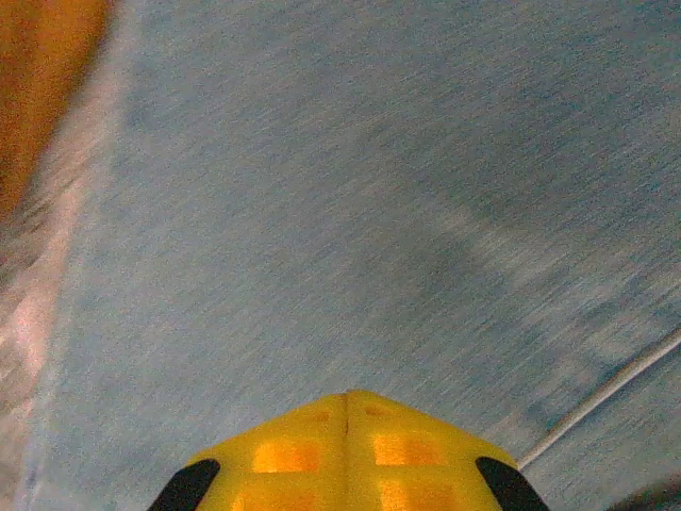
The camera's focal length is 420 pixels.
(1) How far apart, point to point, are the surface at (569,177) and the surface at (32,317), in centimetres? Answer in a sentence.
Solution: The 3D distance between the surface at (569,177) and the surface at (32,317) comes to 25.0 cm.
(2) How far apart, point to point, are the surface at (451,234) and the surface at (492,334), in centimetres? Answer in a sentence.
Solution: The 3D distance between the surface at (451,234) and the surface at (492,334) comes to 2.9 cm.
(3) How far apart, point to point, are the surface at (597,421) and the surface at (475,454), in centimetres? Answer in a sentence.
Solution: The 3D distance between the surface at (597,421) and the surface at (475,454) comes to 6.1 cm.
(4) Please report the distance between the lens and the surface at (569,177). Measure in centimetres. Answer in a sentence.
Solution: The camera is separated from the surface at (569,177) by 8.7 cm.
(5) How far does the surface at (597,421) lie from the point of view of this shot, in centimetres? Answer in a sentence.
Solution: The distance from the camera to the surface at (597,421) is 10.5 cm.
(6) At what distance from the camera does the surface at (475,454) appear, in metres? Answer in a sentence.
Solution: In this image, the depth of the surface at (475,454) is roughly 0.064 m.
